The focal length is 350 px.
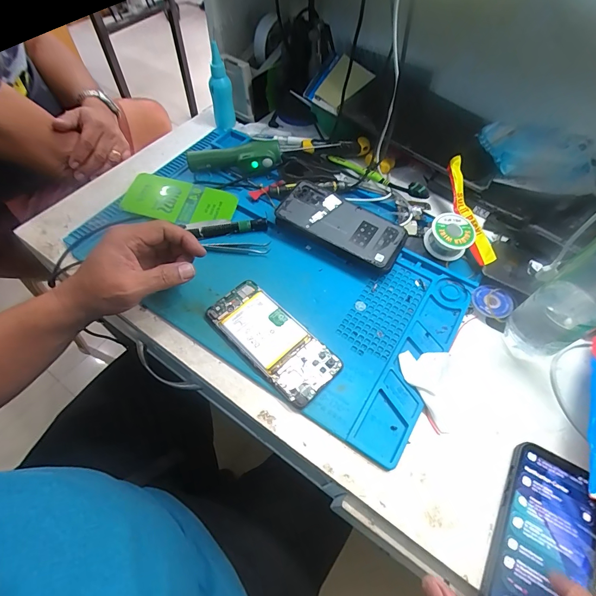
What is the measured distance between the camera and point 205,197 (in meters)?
0.49

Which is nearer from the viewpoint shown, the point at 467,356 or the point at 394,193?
the point at 467,356

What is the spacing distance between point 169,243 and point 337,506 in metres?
0.36

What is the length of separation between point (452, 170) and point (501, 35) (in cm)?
22.2

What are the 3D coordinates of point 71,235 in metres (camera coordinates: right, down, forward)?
(-0.310, -0.085, 0.474)

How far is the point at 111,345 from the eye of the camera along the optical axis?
122.3 cm

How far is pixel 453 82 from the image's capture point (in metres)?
0.57

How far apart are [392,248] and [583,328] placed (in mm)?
204

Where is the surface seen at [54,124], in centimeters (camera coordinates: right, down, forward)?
(-41.2, -29.4, 58.6)

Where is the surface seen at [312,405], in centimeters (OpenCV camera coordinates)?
(1.4, 10.9, 34.9)

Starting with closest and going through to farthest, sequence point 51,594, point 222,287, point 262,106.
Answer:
point 51,594 → point 222,287 → point 262,106

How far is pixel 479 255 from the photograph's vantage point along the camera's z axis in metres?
0.43

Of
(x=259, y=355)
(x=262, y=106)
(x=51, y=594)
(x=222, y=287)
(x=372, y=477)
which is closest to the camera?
(x=51, y=594)

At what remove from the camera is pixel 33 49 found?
86.7cm

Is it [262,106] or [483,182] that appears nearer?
[483,182]

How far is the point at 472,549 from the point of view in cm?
29.4

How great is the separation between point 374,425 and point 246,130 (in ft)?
1.67

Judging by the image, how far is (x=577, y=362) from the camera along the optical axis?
384 millimetres

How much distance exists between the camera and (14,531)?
0.26m

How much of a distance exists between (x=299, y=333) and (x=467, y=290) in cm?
21.8

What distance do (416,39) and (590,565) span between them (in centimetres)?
66.0

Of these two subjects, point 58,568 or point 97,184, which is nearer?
point 58,568

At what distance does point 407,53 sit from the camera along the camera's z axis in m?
0.54
